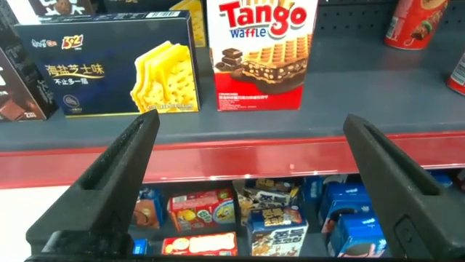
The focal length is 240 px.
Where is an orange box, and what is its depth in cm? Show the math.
Location: (202, 209)
Edges: (170, 214), (233, 205)
Span in pixels = √((233 - 170)² + (214 - 205)²) = 64 px
Real span ≈ 15.6 cm
Depth = focal length × real span / span in pixels = 240 × 15.6 / 64 = 58.5 cm
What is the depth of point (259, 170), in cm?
26.2
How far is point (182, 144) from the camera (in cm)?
25.4
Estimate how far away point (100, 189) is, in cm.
8.0
